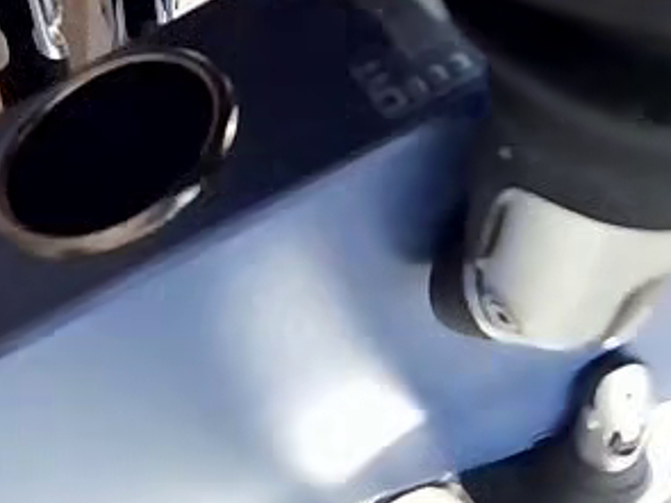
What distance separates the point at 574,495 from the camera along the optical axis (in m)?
0.268

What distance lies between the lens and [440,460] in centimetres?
20.9

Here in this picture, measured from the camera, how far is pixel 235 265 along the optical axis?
0.099 m

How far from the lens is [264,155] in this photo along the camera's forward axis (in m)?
0.100

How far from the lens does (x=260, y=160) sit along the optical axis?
100 millimetres

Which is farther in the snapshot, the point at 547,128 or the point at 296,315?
the point at 296,315

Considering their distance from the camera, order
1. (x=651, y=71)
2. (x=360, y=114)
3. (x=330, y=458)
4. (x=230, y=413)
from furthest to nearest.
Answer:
(x=330, y=458) → (x=230, y=413) → (x=360, y=114) → (x=651, y=71)

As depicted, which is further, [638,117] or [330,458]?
[330,458]

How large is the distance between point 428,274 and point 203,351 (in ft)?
0.140

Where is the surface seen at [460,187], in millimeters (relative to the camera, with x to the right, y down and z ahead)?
(19, -10, 110)

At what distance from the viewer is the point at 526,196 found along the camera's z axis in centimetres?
7.1

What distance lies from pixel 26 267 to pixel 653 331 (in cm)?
18.2

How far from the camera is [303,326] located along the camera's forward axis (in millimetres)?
121

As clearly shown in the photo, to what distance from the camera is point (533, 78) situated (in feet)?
0.202

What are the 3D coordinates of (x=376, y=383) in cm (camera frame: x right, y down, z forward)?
(0.8, 2.8, 15.4)

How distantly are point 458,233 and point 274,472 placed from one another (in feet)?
0.252

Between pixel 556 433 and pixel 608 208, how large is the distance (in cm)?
20.5

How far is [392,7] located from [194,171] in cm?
4.0

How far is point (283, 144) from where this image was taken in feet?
0.329

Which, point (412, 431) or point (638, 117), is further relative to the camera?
point (412, 431)

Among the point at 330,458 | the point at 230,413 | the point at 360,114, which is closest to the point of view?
the point at 360,114

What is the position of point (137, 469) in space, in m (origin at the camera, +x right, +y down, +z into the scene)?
(-0.039, 0.043, 0.137)
